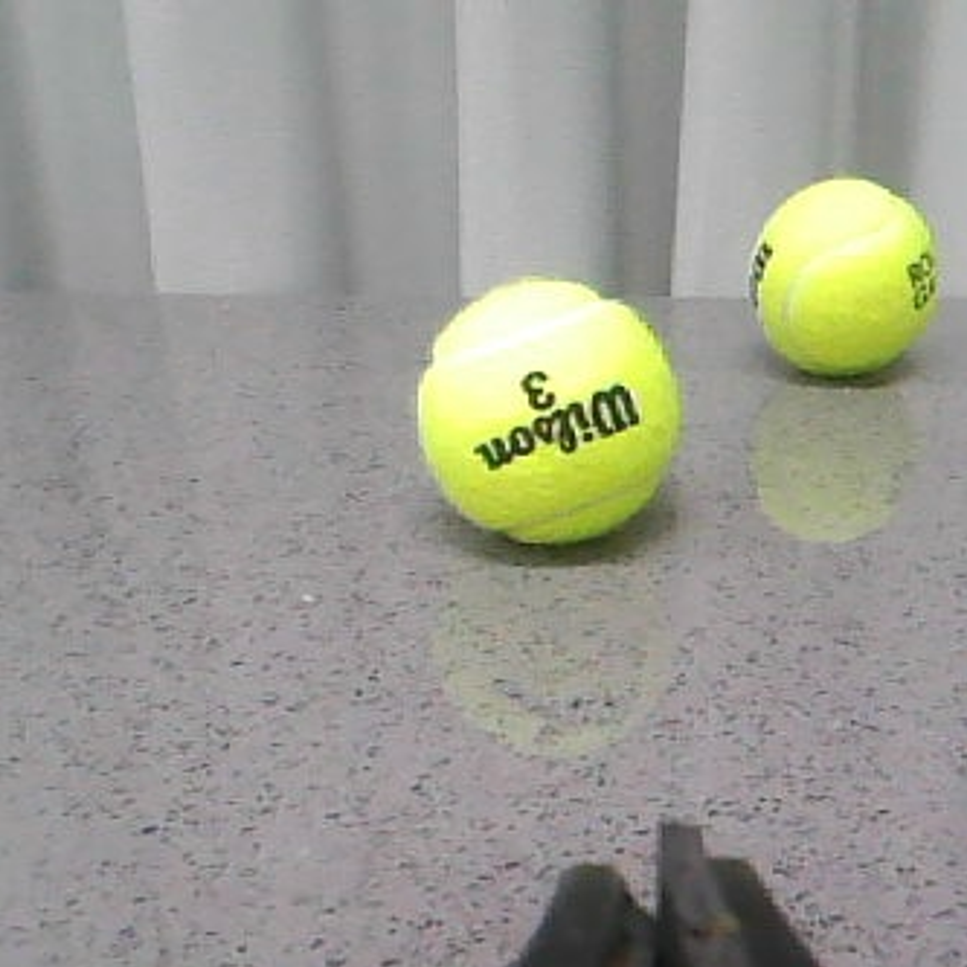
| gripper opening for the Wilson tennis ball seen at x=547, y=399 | 7 cm |
